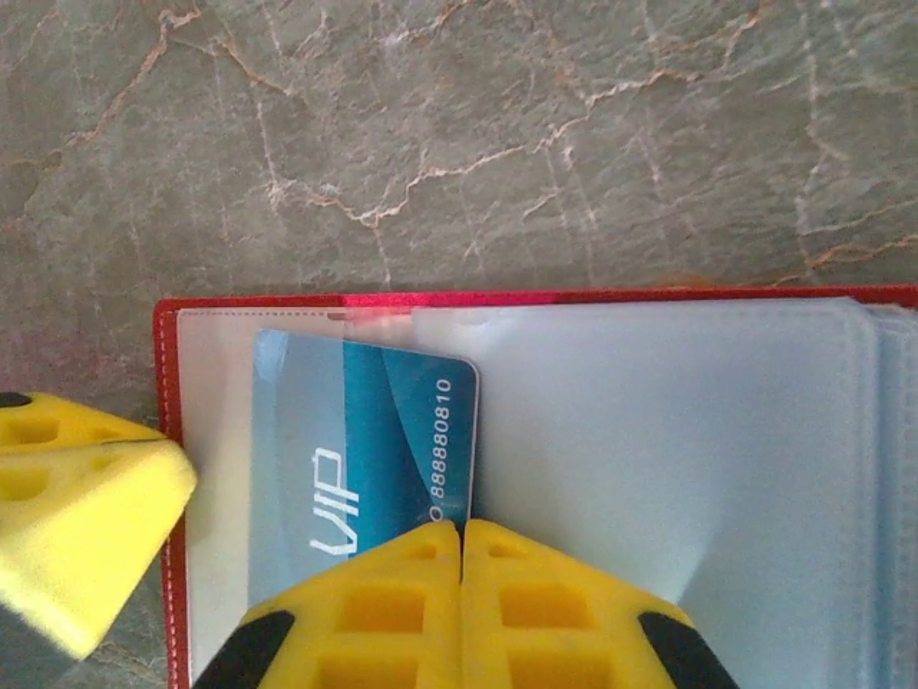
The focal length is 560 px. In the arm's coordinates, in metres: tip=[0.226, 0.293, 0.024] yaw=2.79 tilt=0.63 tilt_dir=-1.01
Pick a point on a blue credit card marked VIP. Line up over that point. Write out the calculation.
Blue credit card marked VIP: at (373, 416)
Going straight down, the gripper lands at: (477, 542)
Offset right in the picture ≈ -0.019 m
Offset up in the picture ≈ 0.021 m
Picture right, in the arm's axes = (cos(yaw), sin(yaw)) = (cos(2.79), sin(2.79)) = (-0.939, 0.344)
Picture up, in the arm's axes = (-sin(yaw), cos(yaw)) = (-0.344, -0.939)
Move = offset right × picture right + offset up × picture up = -0.019 × (-0.939, 0.344) + 0.021 × (-0.344, -0.939) = (0.011, -0.026) m
Target = tip + move = (0.226, 0.293) + (0.011, -0.026) = (0.237, 0.267) m
Length of the move = √(0.011² + (-0.026)²) = 0.028 m
Lined up already (within 0.02 m)? 0.028 ≥ 0.02, so no
